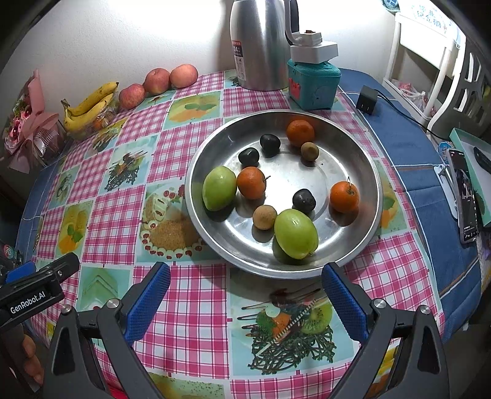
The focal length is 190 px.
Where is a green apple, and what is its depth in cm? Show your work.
Location: (220, 182)
Endpoints: (202, 188), (236, 188)
Size in pixels = 236 - 202 = 34 px
Physical size ≈ 3.8 cm
Depth = focal length · physical size / size in pixels = 190 · 3.8 / 34 = 21.2 cm
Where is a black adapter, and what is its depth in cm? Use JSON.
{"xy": [367, 98], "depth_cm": 26.2}
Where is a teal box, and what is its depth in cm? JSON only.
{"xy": [312, 83], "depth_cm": 24.4}
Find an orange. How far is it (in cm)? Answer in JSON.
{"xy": [300, 133], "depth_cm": 23.2}
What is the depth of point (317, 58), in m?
0.204
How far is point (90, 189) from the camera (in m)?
0.282
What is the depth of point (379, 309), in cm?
5.7
